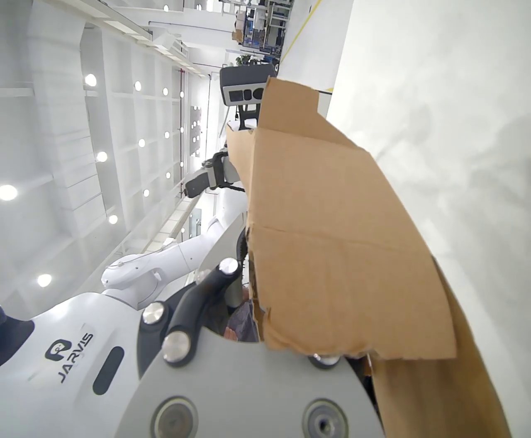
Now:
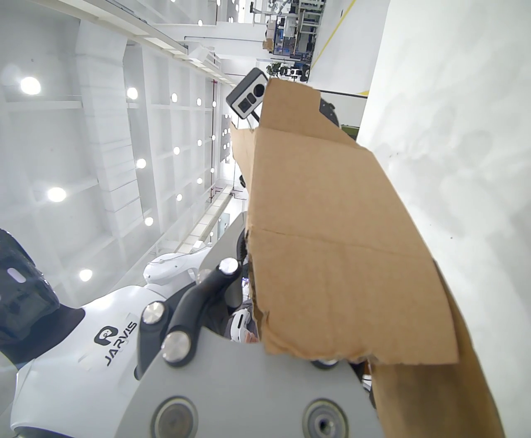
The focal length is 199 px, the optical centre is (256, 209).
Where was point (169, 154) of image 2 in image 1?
[133, 147]
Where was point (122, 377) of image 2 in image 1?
[79, 394]
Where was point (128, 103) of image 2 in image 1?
[86, 91]
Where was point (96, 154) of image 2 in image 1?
[49, 146]
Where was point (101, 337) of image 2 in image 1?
[53, 351]
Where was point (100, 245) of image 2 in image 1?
[58, 247]
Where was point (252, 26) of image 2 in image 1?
[221, 15]
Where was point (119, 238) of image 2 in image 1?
[80, 239]
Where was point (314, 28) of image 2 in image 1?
[283, 22]
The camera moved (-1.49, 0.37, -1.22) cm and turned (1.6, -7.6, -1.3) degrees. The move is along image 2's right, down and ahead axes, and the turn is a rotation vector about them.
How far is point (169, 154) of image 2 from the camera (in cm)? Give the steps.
Same point in image 1: (133, 147)
Lens distortion: small
With the camera's turn undone = (133, 147) rotated by (-1.6, 7.6, 1.3) degrees = (169, 155)
Shift in y = 155 - 154 = 1 px, too small to triangulate
Depth ≈ 568.1 cm
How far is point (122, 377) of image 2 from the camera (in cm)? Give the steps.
Same point in image 1: (79, 394)
Lens distortion: too large to triangulate
Depth ≈ 27.5 cm
